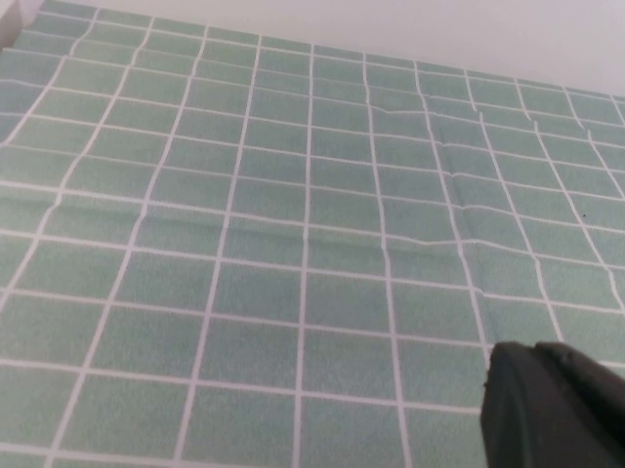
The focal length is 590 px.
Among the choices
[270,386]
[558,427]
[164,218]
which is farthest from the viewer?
[164,218]

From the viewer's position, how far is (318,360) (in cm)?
33.4

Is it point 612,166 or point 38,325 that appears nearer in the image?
point 38,325

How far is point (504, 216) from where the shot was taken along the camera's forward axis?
436 millimetres

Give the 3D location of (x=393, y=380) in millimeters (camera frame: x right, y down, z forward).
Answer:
(47, 77, 329)

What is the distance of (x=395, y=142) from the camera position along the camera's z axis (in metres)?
0.51

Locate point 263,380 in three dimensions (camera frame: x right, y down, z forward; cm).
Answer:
(-2.5, 7.6, 32.1)

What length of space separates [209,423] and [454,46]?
0.46 meters

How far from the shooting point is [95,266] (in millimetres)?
367

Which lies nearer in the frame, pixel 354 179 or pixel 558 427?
pixel 558 427

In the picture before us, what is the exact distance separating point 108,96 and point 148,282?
217mm

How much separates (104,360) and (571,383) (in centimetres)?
27.7

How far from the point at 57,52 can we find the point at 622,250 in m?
0.50

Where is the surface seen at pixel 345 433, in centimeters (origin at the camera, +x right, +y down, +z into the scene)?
(1.9, 9.8, 30.3)

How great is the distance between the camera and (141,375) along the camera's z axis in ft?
1.04

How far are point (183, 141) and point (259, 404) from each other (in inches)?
9.59

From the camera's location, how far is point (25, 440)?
286mm

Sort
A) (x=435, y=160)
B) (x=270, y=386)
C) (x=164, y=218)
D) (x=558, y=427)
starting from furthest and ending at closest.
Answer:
(x=435, y=160)
(x=164, y=218)
(x=270, y=386)
(x=558, y=427)

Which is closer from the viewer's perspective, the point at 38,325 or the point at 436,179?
the point at 38,325

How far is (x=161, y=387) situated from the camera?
31.2 cm

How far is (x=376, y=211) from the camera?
0.44 metres

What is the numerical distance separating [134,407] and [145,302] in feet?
0.23

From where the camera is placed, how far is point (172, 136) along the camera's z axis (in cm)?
47.6
